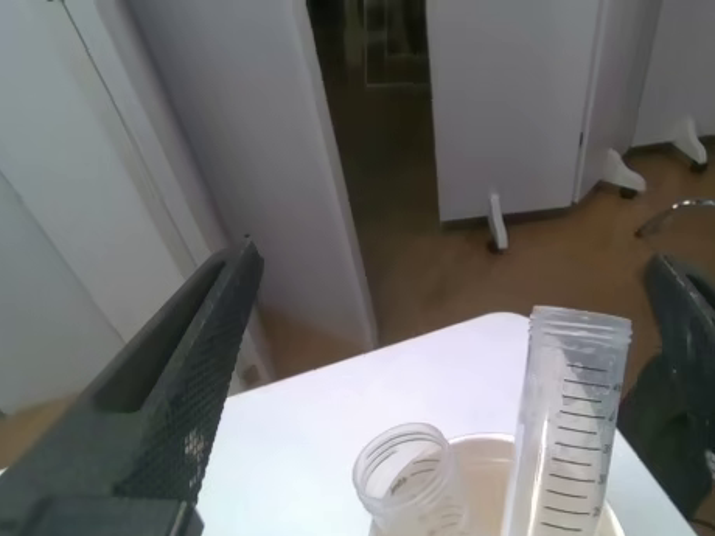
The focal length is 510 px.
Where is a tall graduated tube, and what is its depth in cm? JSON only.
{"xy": [577, 443], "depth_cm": 14.7}
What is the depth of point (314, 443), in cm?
27.7
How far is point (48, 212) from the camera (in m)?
0.902
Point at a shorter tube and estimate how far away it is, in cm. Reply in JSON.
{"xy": [411, 485], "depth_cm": 16.0}
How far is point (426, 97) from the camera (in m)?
2.186
